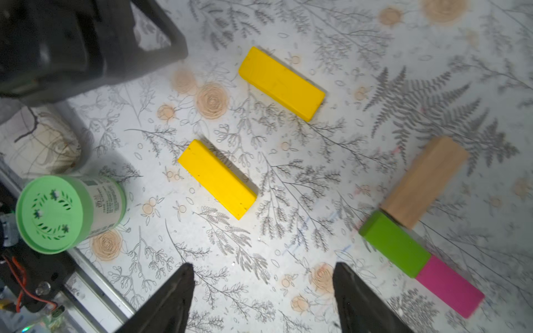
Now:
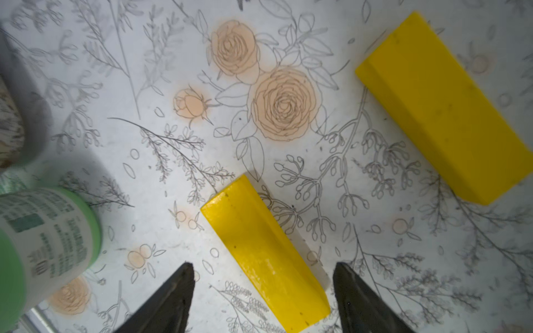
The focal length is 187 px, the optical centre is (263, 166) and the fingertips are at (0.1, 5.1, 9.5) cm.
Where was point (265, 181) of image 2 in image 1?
[211, 141]
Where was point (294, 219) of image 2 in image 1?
[230, 158]
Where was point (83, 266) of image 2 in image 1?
[117, 218]
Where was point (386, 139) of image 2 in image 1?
[265, 103]
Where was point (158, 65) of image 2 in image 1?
[147, 97]
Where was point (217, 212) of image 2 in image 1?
[186, 158]
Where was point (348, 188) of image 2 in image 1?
[254, 133]
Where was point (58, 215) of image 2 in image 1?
[103, 182]
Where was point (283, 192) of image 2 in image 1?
[222, 144]
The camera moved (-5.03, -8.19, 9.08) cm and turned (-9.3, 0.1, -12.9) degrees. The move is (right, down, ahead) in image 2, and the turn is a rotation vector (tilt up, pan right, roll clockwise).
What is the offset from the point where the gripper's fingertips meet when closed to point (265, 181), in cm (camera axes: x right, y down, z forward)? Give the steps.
Same point in image 1: (211, 141)
Lens distortion: small
With the camera's turn undone = (211, 141) rotated by (9.3, -0.1, 12.9) degrees = (219, 98)
Parallax in y = 98 − 181 = -83 px
Pixels from centre = 98 − 166 = -68 px
Depth = (focal length × move down − pixels from centre × move ahead) ÷ parallax = (187 × (-8.19) − (-68) × 9.08) ÷ (-83) = (-1531.53 − (-617.44)) ÷ (-83) = -914.09 ÷ (-83) = 11.0 cm
Right of the camera = (x − centre x) × depth ÷ focal length = (265 − 263) × 11.0 ÷ 187 = 0.1 cm
Down from the camera = (y − centre y) × depth ÷ focal length = (181 − 166) × 11.0 ÷ 187 = 0.9 cm
Offset = (right, down, depth) − fingertips = (0.1, 0.9, 11.0) − (0.1, 5.1, 9.5) = (0.0, -4.2, 1.5) cm
Is that point where the fingertips would close? no
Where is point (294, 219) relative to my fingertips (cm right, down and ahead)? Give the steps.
Same point in image 1: (230, 158)
Lens distortion: small
With the camera's turn undone = (230, 158) rotated by (9.3, -0.1, 12.9) degrees = (235, 120)
Parallax in y = 120 − 219 = -99 px
Pixels from centre = 120 − 166 = -46 px
Depth = (focal length × move down − pixels from centre × move ahead) ÷ parallax = (187 × (-8.19) − (-46) × 9.08) ÷ (-99) = (-1531.53 − (-417.68)) ÷ (-99) = -1113.85 ÷ (-99) = 11.3 cm
Right of the camera ≈ 1.8 cm
Down from the camera ≈ 3.0 cm
Offset = (right, down, depth) − fingertips = (1.8, 3.0, 11.3) − (0.1, 5.1, 9.5) = (1.7, -2.1, 1.8) cm
Is that point where the fingertips would close? no
